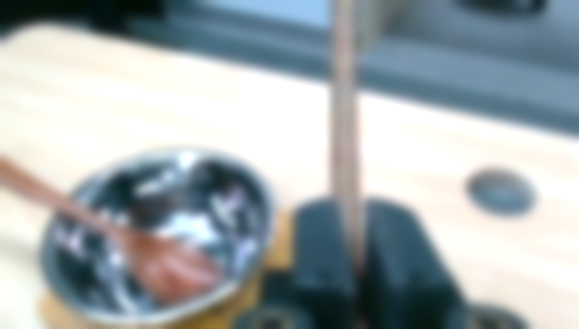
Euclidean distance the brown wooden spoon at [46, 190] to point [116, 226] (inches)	1.8
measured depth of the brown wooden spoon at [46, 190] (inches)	12.3
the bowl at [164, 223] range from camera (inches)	13.6
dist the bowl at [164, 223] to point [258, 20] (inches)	60.2
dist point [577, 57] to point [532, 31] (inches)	7.4
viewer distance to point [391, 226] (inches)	3.6
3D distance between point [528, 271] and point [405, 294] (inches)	11.1
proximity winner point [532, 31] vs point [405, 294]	point [405, 294]
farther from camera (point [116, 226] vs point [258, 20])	point [258, 20]
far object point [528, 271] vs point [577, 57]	point [577, 57]
